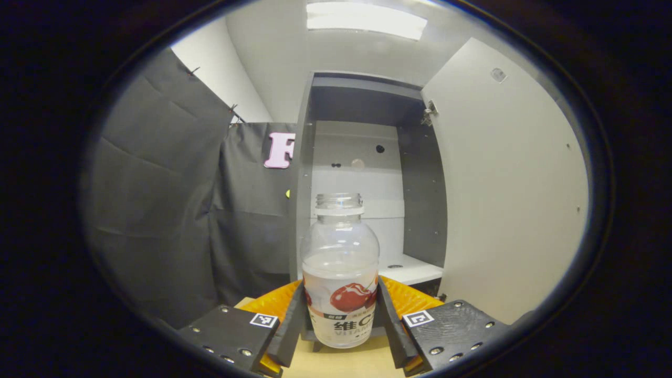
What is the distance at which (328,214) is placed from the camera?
4.32 inches

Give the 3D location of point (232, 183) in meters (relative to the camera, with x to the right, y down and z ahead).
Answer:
(-0.666, -0.055, 0.948)

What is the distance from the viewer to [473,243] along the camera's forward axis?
0.788 feet

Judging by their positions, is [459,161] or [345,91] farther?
[345,91]

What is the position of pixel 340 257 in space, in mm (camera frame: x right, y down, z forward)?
(4, 49, 100)

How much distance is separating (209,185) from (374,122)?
105.0 centimetres

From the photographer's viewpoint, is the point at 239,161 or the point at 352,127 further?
the point at 239,161

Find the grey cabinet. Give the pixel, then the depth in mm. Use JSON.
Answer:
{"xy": [362, 173], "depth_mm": 638}

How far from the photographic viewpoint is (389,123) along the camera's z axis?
2.144ft

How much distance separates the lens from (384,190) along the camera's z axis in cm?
63.2

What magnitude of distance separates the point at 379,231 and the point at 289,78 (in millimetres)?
2577

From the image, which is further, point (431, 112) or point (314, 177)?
point (314, 177)

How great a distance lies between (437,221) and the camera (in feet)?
1.30

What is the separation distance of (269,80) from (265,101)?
57.1 cm

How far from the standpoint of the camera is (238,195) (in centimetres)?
95.2

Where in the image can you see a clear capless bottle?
[340,273]

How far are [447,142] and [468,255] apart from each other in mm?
314

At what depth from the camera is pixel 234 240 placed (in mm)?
843

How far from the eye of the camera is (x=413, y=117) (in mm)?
511
